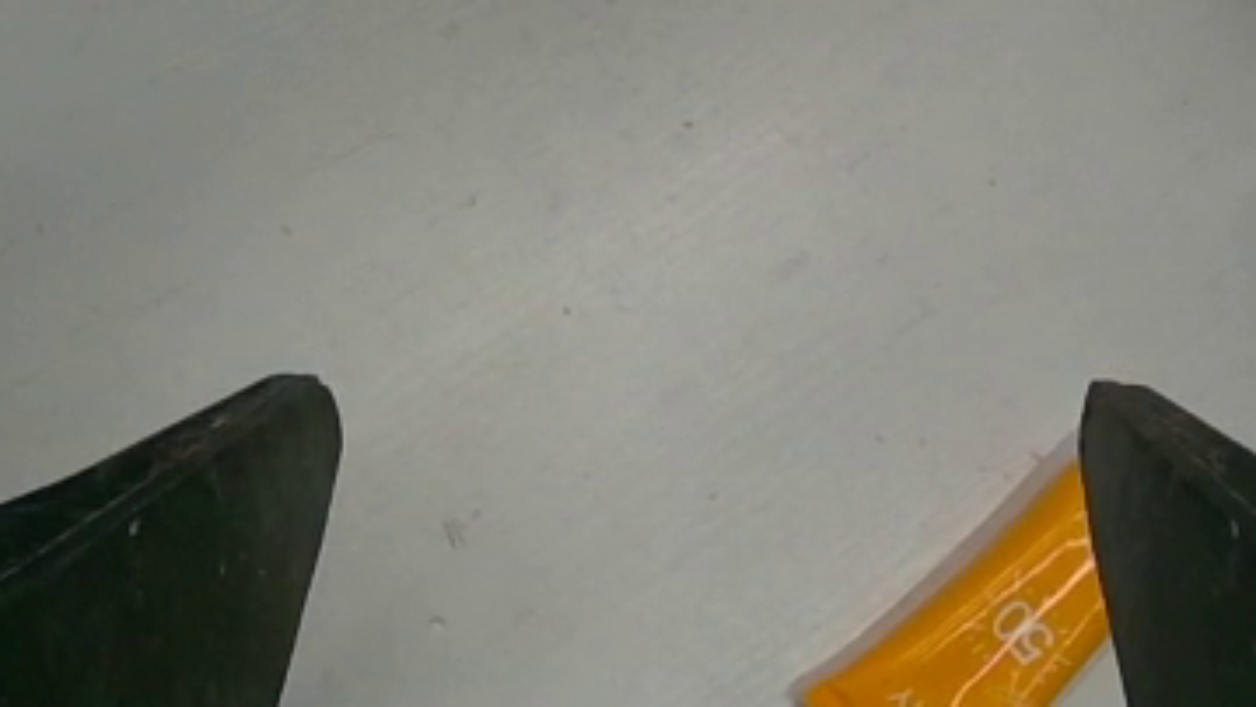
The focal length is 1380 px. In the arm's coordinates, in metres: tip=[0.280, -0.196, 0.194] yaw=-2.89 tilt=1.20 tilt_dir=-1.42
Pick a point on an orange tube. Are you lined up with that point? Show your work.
Orange tube: pixel (981, 673)
Going straight down, the gripper lands at: (539, 557)
Error right in the picture ≈ 0.100 m
Error up in the picture ≈ -0.025 m
Picture right, in the arm's axes = (cos(yaw), sin(yaw)) = (cos(-2.89), sin(-2.89)) = (-0.969, -0.249)
Picture up, in the arm's axes = (-sin(yaw), cos(yaw)) = (0.249, -0.969)
Move = error right * picture right + error up * picture up = 0.100 * (-0.969, -0.249) + (-0.025) * (0.249, -0.969) = (-0.103, -0.001) m
Goal = tip + move = (0.280, -0.196) + (-0.103, -0.001) = (0.177, -0.197) m
Distance to move = sqrt((-0.103)^2 + (-0.001)^2) = 0.103 m
Lined up (within 0.02 m)? 0.103 >= 0.02, so no
